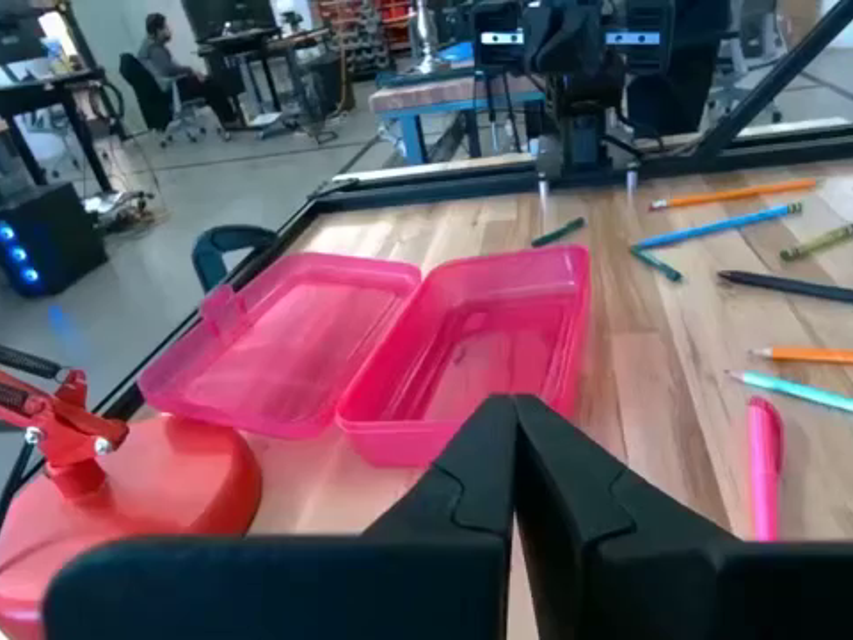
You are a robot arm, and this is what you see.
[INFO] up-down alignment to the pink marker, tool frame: Down by 10.6 cm
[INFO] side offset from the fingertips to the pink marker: Right by 15.3 cm
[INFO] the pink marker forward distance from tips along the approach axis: 17.4 cm
